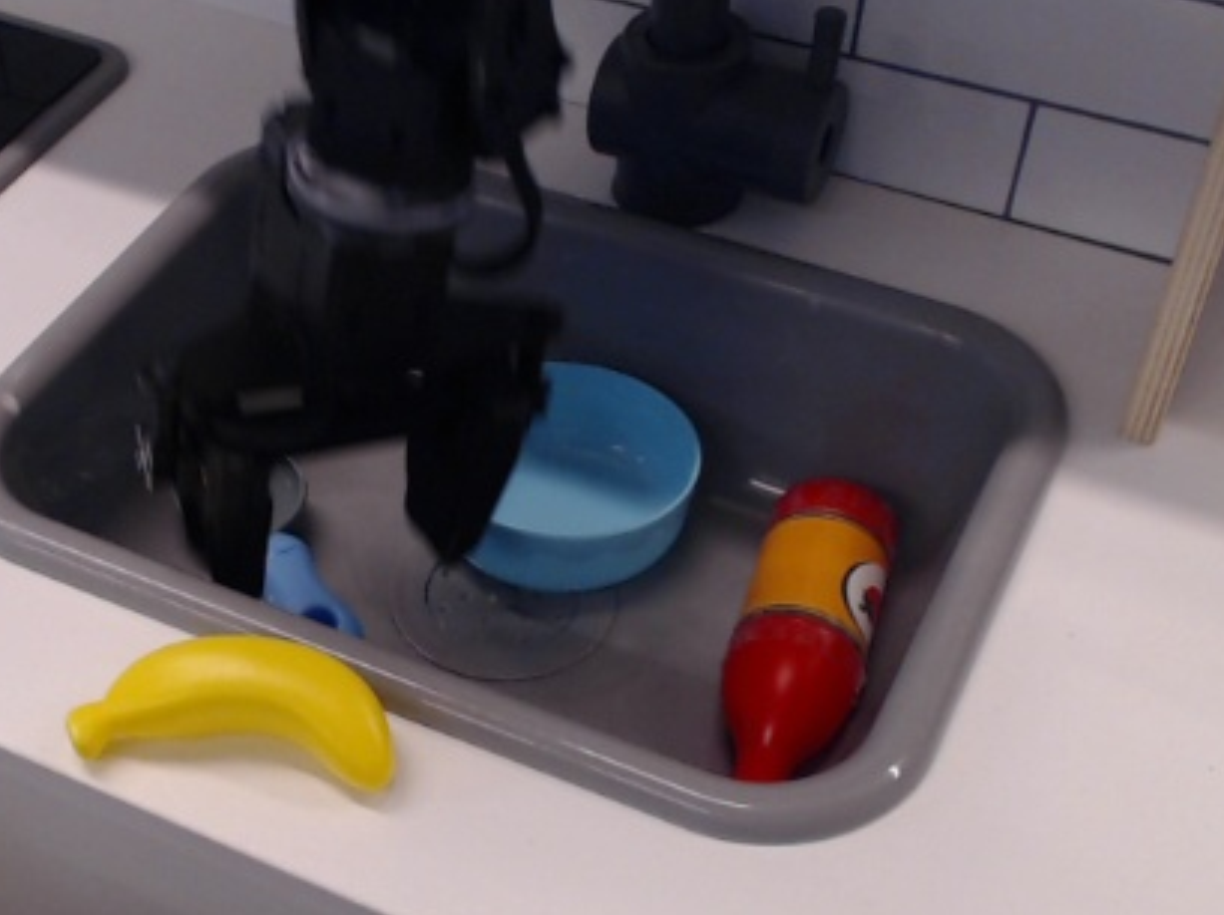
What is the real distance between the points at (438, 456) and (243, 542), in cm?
6.0
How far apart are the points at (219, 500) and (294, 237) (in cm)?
6.1
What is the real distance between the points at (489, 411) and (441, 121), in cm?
8.8
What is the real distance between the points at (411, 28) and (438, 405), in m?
0.099
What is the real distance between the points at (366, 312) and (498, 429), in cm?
5.4
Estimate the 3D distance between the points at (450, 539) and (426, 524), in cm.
1.3
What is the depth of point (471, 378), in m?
0.439
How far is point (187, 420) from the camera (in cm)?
41.4
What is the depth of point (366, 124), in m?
0.370
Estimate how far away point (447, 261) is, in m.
0.397
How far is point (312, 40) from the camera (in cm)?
37.4
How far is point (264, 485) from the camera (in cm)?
41.3
